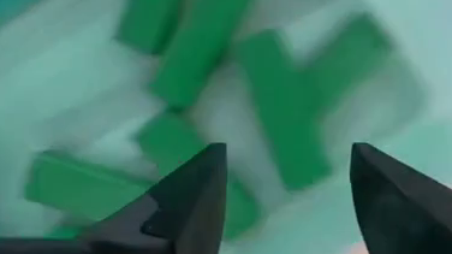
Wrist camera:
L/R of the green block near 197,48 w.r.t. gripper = Left.
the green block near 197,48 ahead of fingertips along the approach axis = 9.1 centimetres.
